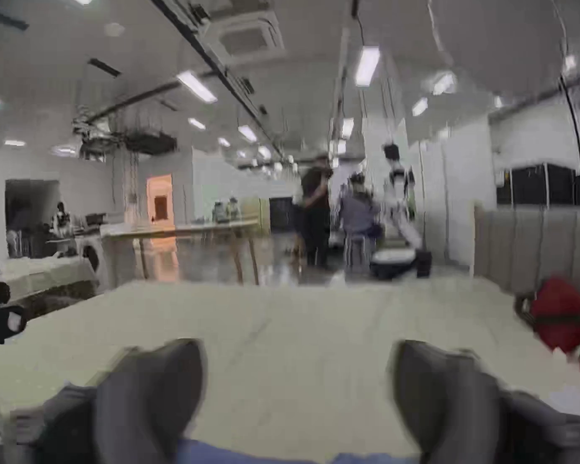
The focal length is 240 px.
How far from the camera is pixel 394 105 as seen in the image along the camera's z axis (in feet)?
17.47

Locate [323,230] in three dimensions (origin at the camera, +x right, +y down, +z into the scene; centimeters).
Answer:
(45.4, -1.5, 315.6)

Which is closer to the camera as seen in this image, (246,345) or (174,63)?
(246,345)

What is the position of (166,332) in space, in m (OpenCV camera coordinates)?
(-0.414, 0.331, 0.681)

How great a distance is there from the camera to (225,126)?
323.73 inches

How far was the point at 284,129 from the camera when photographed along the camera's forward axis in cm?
867.5

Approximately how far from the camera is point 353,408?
1.147ft

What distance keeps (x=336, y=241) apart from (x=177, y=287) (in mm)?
2974

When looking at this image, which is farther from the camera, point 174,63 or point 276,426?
point 174,63

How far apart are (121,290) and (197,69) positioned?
6110mm

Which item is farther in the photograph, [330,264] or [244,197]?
[244,197]

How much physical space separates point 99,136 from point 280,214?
662.4 cm

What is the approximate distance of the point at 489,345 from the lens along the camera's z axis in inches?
16.81

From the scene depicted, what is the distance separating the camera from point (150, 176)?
7.17 metres

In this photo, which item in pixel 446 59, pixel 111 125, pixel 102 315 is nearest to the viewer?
pixel 102 315

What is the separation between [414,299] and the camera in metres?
0.84

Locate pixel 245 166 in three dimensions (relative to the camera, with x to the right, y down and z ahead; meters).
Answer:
(-1.630, -2.392, 8.323)

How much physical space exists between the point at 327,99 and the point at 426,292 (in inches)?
326.56

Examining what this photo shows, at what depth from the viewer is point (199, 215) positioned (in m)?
7.25

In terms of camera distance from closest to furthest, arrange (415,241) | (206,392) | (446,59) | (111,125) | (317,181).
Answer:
(206,392)
(415,241)
(317,181)
(446,59)
(111,125)

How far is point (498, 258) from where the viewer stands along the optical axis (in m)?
0.76

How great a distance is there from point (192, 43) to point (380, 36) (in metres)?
4.37

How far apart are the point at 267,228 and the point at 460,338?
26.609 feet
